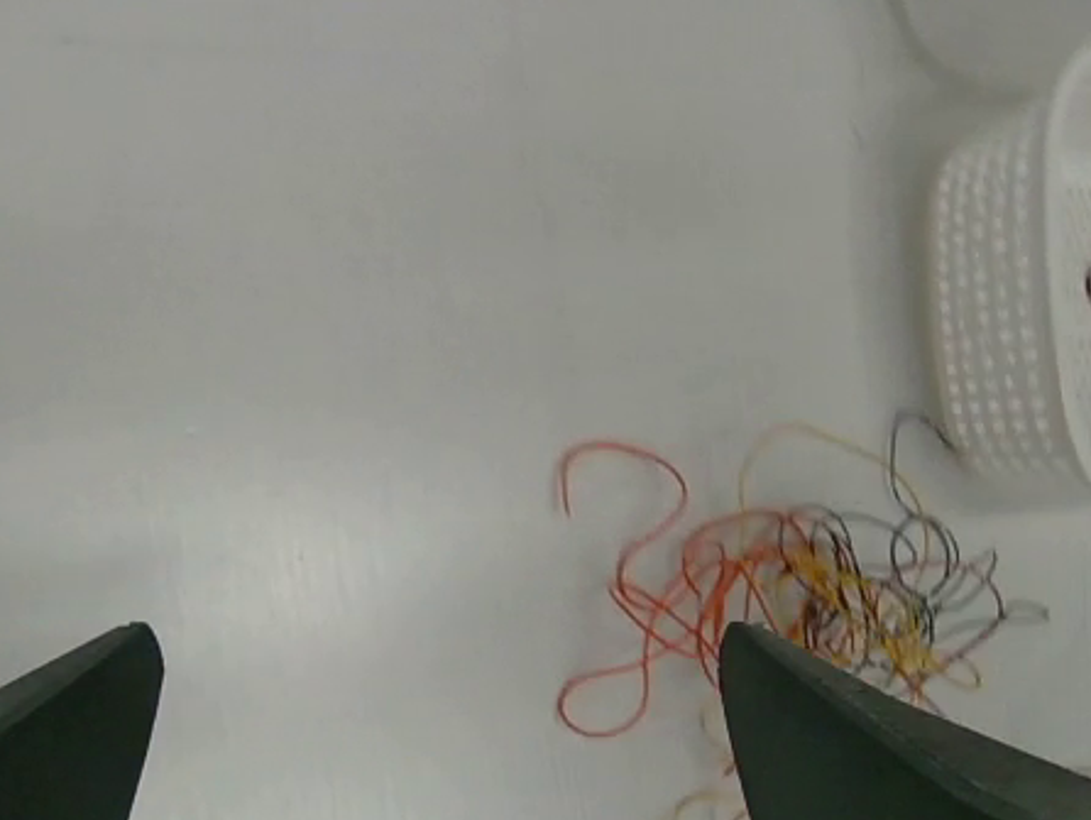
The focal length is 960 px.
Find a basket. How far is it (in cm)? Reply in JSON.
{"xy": [1067, 405], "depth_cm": 44.0}
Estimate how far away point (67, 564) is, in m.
0.32
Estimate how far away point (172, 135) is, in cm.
33.7
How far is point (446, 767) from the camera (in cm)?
38.3
